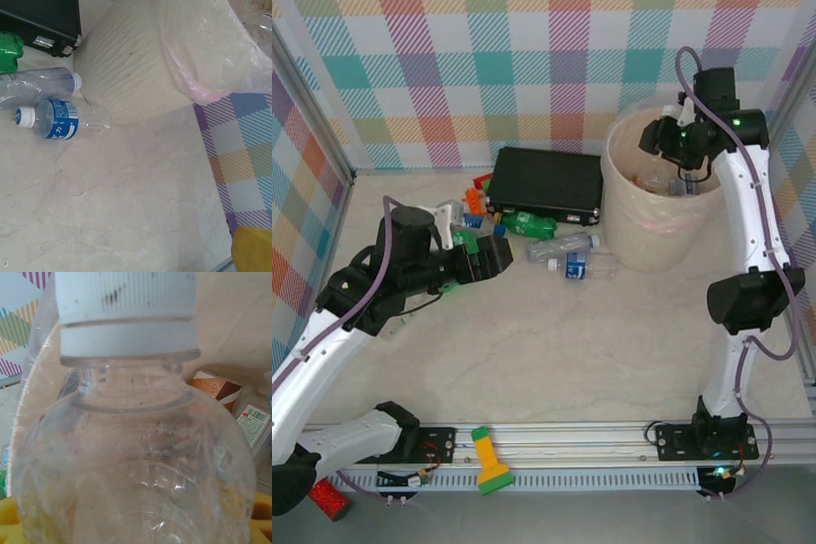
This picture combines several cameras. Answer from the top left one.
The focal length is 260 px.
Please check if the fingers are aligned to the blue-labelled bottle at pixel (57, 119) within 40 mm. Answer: nope
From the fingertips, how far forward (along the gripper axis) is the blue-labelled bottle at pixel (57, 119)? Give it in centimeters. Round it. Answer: I'd say 30 cm.
